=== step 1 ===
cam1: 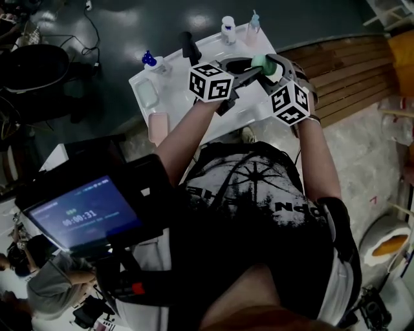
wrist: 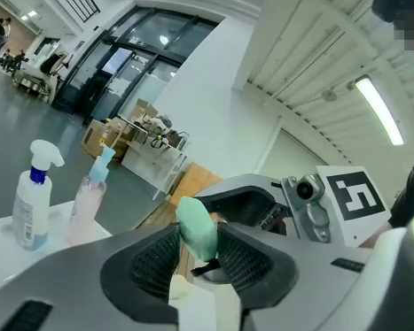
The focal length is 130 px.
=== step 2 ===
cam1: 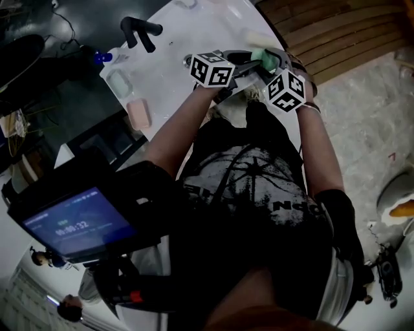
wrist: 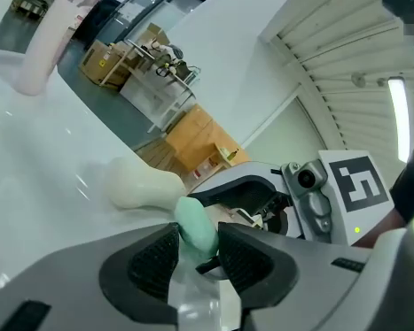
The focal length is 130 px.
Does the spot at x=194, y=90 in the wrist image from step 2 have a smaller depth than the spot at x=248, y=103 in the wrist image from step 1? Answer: Yes
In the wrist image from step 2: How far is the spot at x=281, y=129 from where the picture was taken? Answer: 2.36 m
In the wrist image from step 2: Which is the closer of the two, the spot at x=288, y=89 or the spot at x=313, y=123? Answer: The spot at x=288, y=89
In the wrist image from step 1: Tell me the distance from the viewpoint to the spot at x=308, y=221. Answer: 0.12 m
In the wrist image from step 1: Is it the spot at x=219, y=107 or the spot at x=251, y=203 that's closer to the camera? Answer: The spot at x=251, y=203
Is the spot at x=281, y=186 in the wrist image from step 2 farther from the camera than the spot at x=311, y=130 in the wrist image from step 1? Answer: No
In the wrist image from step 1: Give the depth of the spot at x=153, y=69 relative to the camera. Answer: 2.63 m
